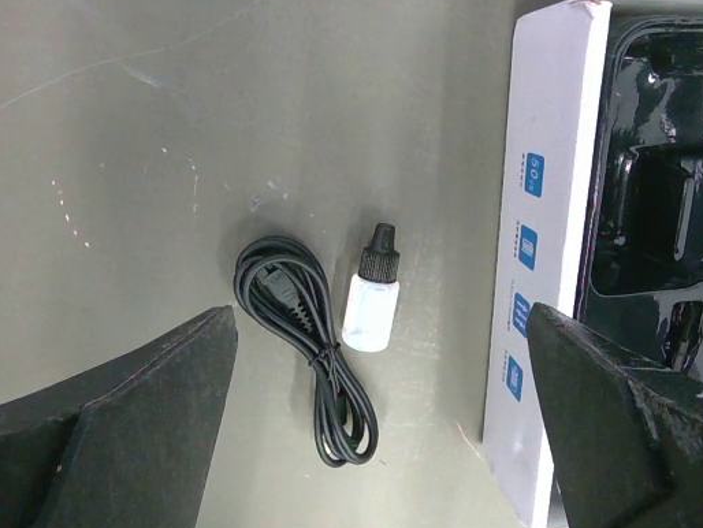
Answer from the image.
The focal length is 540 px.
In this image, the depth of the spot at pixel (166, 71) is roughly 19.9 centimetres.
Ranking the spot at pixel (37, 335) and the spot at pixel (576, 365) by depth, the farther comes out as the spot at pixel (37, 335).
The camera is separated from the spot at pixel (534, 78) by 19.5 centimetres.
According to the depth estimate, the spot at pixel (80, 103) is 19.8 centimetres from the camera.
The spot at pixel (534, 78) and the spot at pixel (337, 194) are 8.9 centimetres apart.
